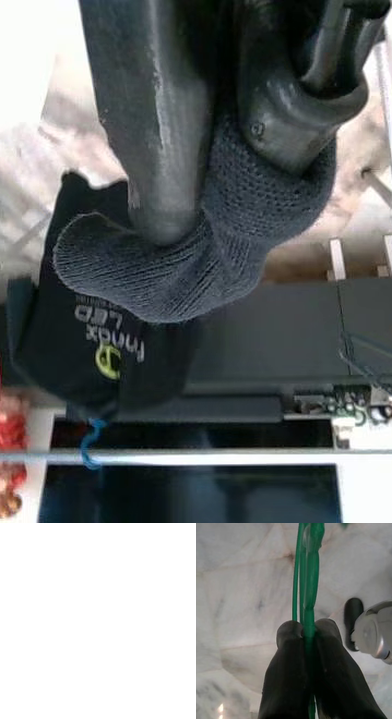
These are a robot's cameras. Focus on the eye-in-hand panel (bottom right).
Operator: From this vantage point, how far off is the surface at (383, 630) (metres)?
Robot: Roughly 0.230 m from the viewpoint.
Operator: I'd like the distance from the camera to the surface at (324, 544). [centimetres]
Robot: Approximately 57.8 cm.
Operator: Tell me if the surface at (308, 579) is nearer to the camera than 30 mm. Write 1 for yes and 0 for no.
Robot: 0
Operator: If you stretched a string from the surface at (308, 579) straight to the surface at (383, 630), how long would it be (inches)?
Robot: Around 7.9 in.
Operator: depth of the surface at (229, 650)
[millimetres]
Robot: About 662 mm from the camera.
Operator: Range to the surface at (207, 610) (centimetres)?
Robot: It's about 65.8 cm away.
